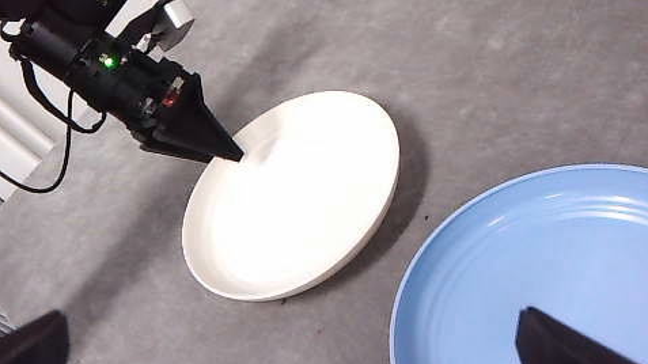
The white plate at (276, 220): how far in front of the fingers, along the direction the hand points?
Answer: The white plate at (276, 220): 344 millimeters.
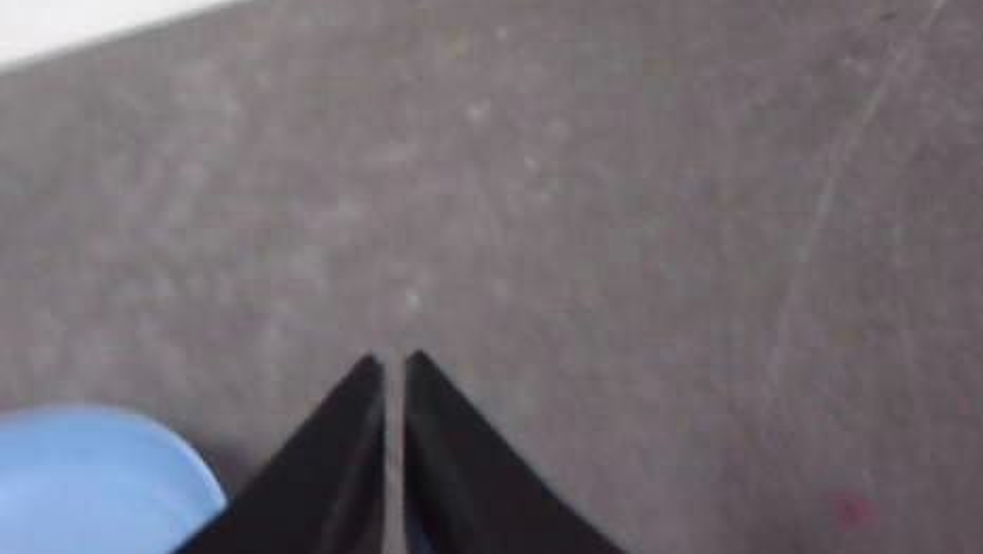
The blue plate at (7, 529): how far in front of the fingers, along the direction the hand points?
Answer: The blue plate at (7, 529): 157 millimeters.
